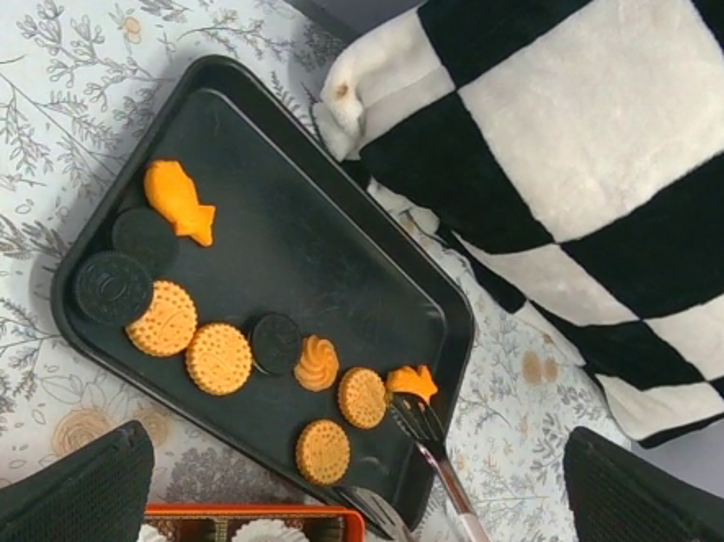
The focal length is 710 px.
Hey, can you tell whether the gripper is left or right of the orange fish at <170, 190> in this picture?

right

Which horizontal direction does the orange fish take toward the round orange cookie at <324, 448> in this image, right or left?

right

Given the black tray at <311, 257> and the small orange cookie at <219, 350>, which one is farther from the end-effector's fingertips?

the black tray

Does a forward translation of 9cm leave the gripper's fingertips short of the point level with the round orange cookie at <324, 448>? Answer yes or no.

yes

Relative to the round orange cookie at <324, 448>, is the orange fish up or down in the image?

up

